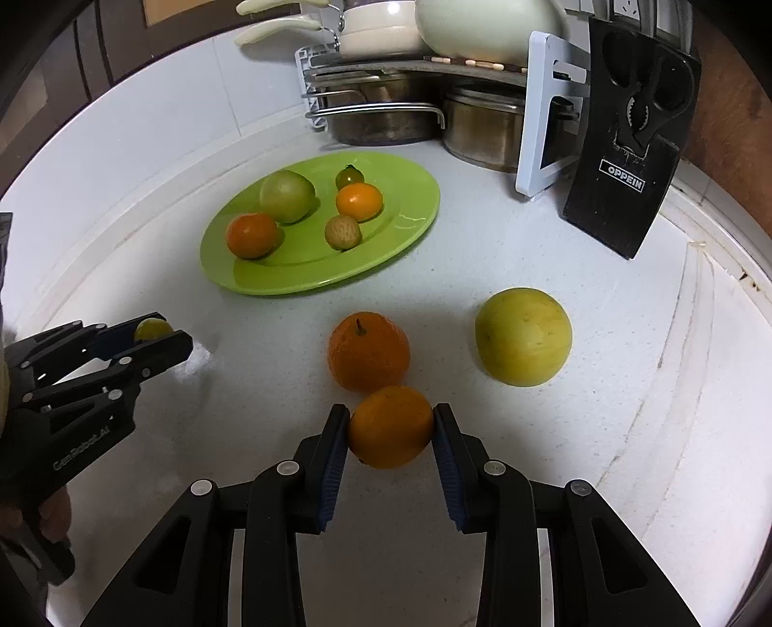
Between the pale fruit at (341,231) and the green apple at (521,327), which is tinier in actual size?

The pale fruit

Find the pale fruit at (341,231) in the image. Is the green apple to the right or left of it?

Right

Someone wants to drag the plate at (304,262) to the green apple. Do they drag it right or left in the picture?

Right

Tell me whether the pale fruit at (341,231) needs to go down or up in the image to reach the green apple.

Down

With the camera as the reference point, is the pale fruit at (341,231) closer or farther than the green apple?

Farther

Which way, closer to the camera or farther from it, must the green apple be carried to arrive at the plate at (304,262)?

Farther

